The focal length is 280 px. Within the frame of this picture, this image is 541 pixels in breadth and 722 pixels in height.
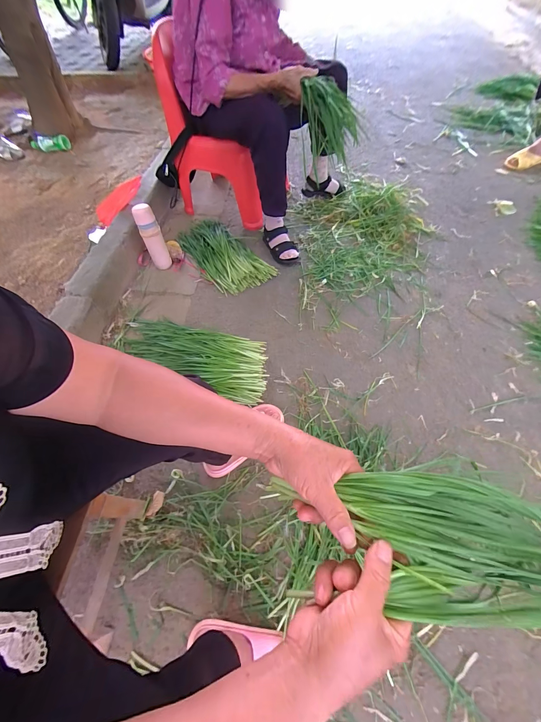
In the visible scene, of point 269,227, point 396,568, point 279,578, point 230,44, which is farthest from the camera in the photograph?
point 269,227

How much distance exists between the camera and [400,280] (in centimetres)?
104.0

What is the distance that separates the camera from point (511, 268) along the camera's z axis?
3.528ft

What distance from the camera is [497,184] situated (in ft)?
4.536

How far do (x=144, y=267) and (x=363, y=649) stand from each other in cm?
123.2

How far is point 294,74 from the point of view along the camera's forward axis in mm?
790

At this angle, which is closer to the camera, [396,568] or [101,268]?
[396,568]

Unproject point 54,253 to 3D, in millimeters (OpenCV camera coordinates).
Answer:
(-885, -441, 1161)

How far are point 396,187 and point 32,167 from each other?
2.024m

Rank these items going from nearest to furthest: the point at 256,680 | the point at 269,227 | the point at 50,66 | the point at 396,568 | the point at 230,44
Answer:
the point at 256,680 < the point at 396,568 < the point at 230,44 < the point at 269,227 < the point at 50,66

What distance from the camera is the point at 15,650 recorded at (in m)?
0.214

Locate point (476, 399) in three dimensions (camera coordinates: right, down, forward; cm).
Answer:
(57.8, 10.7, 79.6)

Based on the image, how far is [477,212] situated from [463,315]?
2.145ft

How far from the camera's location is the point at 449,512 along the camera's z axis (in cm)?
24.6

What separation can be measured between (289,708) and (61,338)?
33.3 centimetres

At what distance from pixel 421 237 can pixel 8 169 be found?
2294mm

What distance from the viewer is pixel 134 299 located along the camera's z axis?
1055 mm

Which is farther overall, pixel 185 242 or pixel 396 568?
pixel 185 242

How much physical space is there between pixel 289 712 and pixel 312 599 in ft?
0.223

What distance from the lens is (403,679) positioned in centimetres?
53.0

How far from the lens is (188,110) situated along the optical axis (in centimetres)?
102.4

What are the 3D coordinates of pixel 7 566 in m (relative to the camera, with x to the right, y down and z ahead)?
(-0.207, 0.161, 0.223)

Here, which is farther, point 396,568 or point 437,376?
point 437,376
